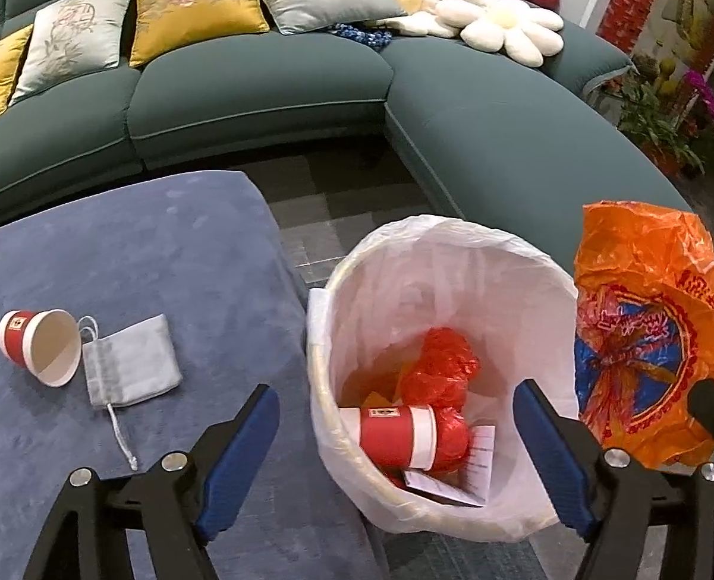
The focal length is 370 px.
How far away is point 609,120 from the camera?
158.5cm

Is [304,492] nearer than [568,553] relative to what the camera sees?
Yes

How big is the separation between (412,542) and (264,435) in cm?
66.0

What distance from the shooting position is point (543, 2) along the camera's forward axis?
3.772 ft

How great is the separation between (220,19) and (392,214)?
825mm

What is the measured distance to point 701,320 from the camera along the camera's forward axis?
10.2cm

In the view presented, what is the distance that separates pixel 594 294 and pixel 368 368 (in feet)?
0.957

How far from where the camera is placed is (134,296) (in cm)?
32.9

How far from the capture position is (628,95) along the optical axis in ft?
3.944

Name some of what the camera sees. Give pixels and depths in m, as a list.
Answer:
- red paper cup [398,432]: 0.303 m
- grey drawstring pouch [131,361]: 0.282 m
- round bin [332,316]: 0.235 m

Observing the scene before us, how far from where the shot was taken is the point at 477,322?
1.249ft

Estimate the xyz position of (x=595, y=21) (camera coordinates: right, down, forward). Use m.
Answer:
(1.053, -1.246, 1.063)

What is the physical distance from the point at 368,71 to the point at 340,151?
1.311 ft

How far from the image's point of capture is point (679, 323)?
0.362 ft

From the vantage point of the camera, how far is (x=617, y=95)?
1362 mm

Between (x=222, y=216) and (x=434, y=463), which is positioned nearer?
(x=434, y=463)

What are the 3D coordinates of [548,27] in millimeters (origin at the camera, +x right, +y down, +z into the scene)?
(725, -1046, 1019)
